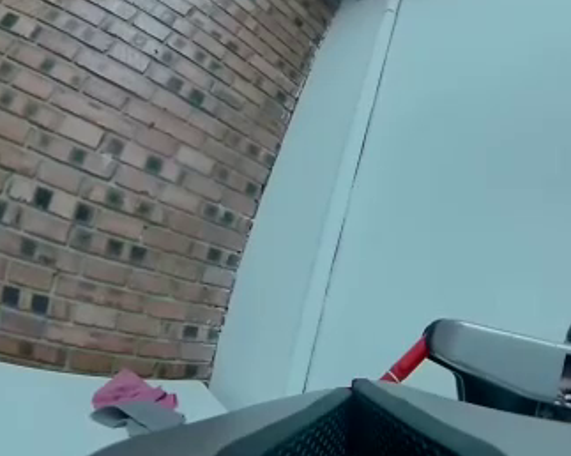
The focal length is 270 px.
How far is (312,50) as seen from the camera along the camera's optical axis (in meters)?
1.034

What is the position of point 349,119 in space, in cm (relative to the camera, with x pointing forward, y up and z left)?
(69.4, 30.0, -16.3)

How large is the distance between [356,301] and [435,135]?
0.369m

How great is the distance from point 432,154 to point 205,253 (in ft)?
2.164

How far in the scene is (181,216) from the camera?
2.509 feet

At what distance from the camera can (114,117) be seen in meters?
0.654

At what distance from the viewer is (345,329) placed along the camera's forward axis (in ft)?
1.523

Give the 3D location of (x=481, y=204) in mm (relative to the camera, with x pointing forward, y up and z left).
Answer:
(354, 46, -309)

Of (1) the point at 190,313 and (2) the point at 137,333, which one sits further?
(1) the point at 190,313

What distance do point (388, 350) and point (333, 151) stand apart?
0.513 m

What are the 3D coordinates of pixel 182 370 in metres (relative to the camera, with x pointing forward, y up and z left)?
(0.742, -0.418, 0.326)

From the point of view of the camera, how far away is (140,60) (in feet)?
2.232

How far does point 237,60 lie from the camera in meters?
0.852

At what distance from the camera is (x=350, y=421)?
87 millimetres

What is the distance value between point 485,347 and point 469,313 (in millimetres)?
273

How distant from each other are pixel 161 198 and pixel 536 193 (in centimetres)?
83.5

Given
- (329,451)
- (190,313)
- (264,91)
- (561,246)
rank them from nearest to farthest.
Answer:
(329,451)
(561,246)
(190,313)
(264,91)

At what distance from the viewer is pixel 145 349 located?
0.687 meters

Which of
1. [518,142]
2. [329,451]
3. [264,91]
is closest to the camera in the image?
[329,451]

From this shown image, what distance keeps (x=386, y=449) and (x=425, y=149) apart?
530mm

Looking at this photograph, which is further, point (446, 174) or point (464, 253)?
point (446, 174)

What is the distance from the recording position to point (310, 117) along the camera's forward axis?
865 millimetres

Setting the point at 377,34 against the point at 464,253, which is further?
the point at 377,34
